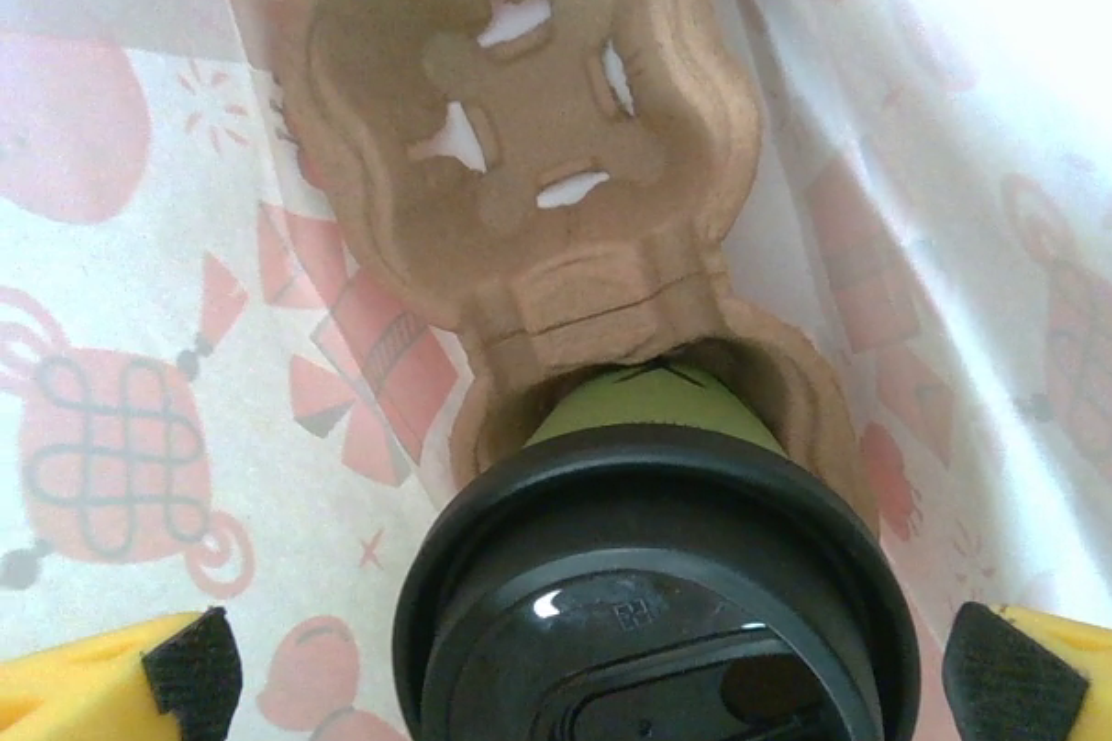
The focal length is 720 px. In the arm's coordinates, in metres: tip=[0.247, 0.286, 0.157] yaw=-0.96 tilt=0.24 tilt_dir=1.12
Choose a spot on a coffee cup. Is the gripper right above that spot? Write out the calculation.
Coffee cup: pixel (652, 637)
Spot straight below the gripper: (599, 593)
Offset right in the image ≈ 0.007 m
Offset up in the image ≈ -0.007 m
Image right, in the arm's axes = (cos(yaw), sin(yaw)) = (cos(-0.96), sin(-0.96)) = (0.574, -0.819)
Image up, in the arm's axes = (-sin(yaw), cos(yaw)) = (0.819, 0.574)
Move = offset right · image right + offset up · image up = 0.007 · (0.574, -0.819) + (-0.007) · (0.819, 0.574) = (-0.002, -0.010) m
Goal = tip + move = (0.247, 0.286) + (-0.002, -0.010) = (0.245, 0.276) m
Distance to move = √((-0.002)² + (-0.010)²) = 0.010 m
Lined up (within 0.02 m)? 0.010 < 0.02, so yes
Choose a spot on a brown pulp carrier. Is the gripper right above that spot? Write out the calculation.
Brown pulp carrier: pixel (516, 136)
Spot straight below the gripper: (599, 593)
Offset right in the image ≈ -0.037 m
Offset up in the image ≈ 0.073 m
Image right, in the arm's axes = (cos(yaw), sin(yaw)) = (cos(-0.96), sin(-0.96)) = (0.574, -0.819)
Image up, in the arm's axes = (-sin(yaw), cos(yaw)) = (0.819, 0.574)
Move = offset right · image right + offset up · image up = -0.037 · (0.574, -0.819) + 0.073 · (0.819, 0.574) = (0.039, 0.072) m
Goal = tip + move = (0.247, 0.286) + (0.039, 0.072) = (0.286, 0.358) m
Distance to move = √(0.039² + 0.072²) = 0.082 m
Lined up (within 0.02 m)? 0.082 ≥ 0.02, so no
